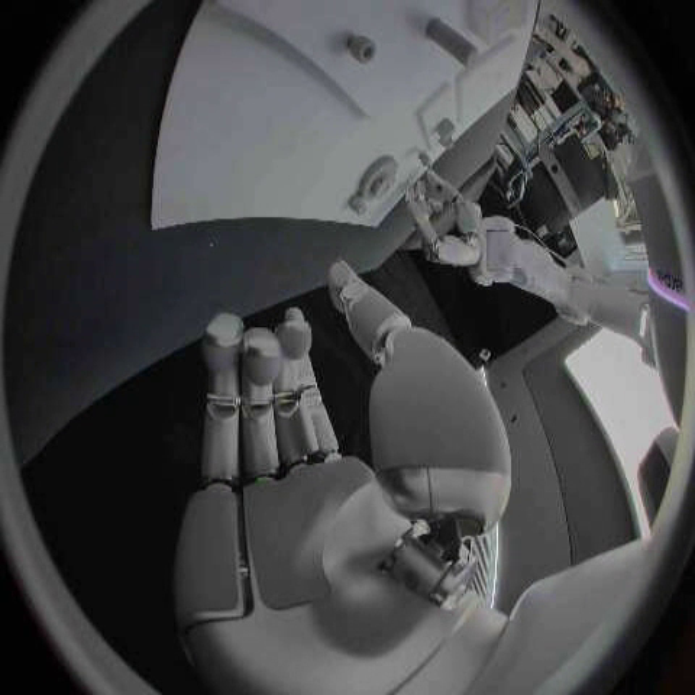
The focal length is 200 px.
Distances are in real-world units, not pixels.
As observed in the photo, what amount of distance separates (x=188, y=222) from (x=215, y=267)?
0.226ft

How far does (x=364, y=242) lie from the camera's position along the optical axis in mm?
461

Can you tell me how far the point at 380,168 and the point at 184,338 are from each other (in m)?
0.322

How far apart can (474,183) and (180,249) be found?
1.158m

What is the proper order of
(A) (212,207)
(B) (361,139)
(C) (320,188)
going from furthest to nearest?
(C) (320,188) → (B) (361,139) → (A) (212,207)

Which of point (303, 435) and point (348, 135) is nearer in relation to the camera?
point (303, 435)

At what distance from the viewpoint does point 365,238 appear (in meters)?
0.444

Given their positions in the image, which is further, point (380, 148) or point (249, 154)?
point (380, 148)

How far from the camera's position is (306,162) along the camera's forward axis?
0.485 ft

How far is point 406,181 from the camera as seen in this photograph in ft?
0.970

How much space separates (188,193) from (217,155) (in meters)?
0.029

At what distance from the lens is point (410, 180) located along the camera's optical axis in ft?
0.979

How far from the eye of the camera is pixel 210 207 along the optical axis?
116 millimetres

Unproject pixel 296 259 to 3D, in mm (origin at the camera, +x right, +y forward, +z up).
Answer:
(-77, 304, 115)

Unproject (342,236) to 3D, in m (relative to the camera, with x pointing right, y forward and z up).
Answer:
(0.000, 0.356, 0.172)

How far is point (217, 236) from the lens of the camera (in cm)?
15.4

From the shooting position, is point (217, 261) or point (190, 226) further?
point (217, 261)

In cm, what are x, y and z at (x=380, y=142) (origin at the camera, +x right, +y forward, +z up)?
(4.3, 17.4, 18.8)

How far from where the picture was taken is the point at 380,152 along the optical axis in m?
0.190

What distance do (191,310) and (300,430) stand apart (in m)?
0.210

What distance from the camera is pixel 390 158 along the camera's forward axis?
0.675 ft

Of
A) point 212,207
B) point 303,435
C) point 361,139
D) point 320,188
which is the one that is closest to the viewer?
point 303,435

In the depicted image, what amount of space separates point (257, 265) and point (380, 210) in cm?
24.8
